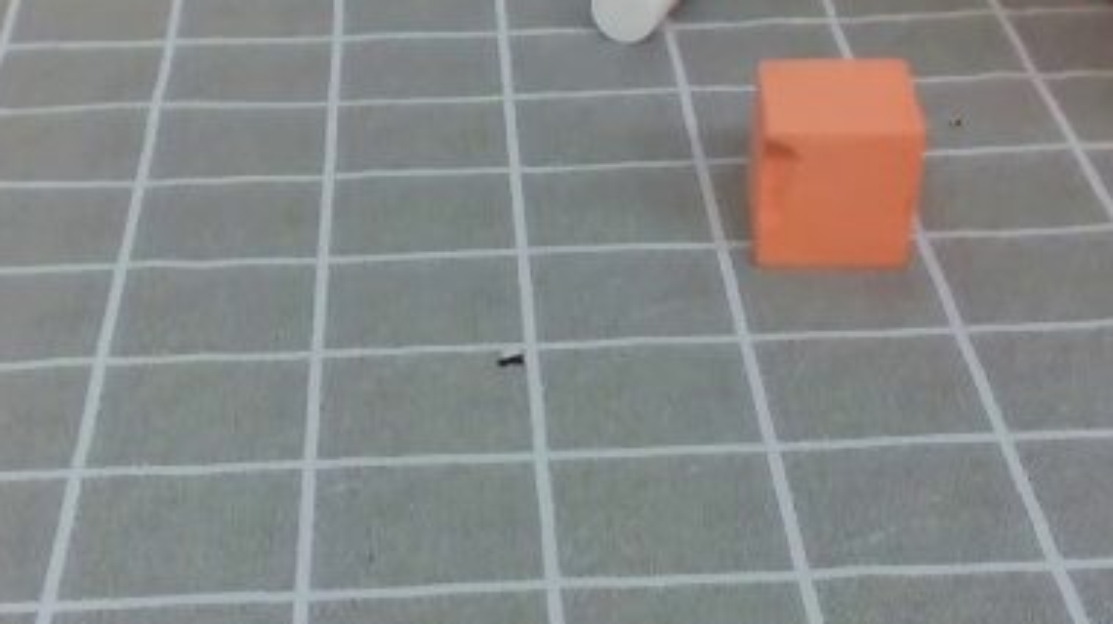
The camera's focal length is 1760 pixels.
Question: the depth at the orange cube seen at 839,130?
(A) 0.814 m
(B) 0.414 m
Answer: (B)

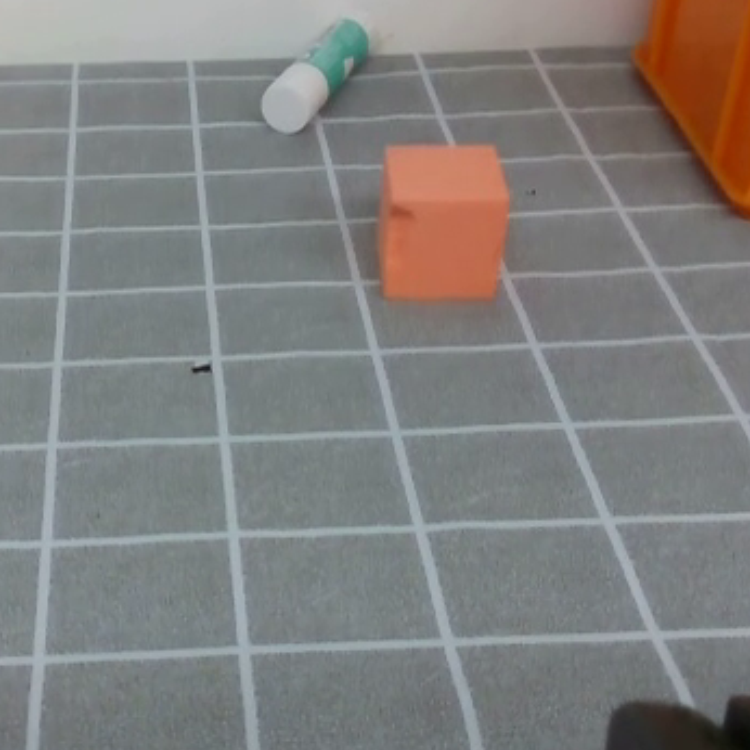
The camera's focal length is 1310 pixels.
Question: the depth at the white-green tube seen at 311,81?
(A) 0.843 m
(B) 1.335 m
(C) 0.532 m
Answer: (C)

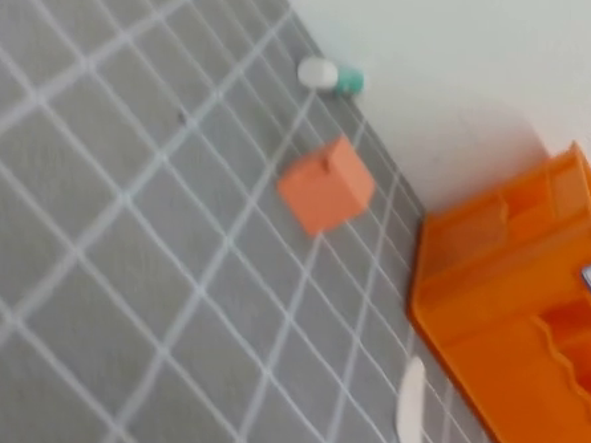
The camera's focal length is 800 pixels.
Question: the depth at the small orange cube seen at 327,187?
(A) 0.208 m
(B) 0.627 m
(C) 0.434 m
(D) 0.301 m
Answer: (C)

